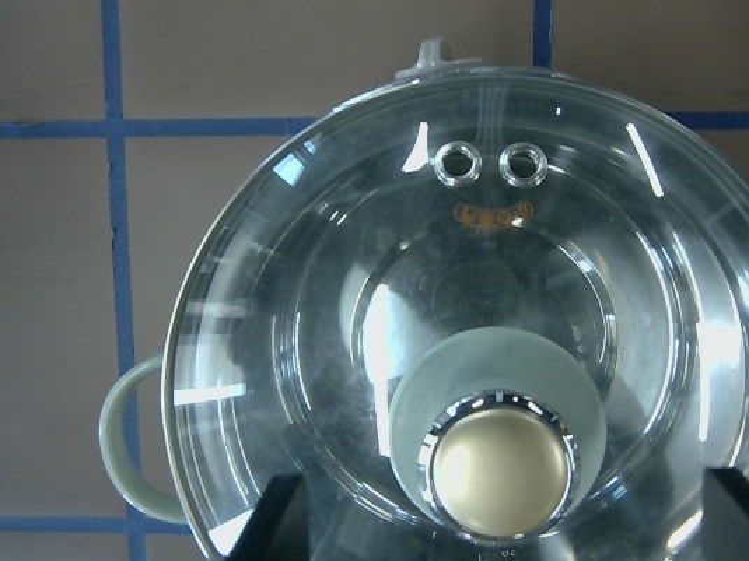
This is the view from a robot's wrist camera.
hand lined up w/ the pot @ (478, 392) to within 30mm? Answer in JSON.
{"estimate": true}

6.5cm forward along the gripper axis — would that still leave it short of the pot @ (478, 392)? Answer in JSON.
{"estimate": false}

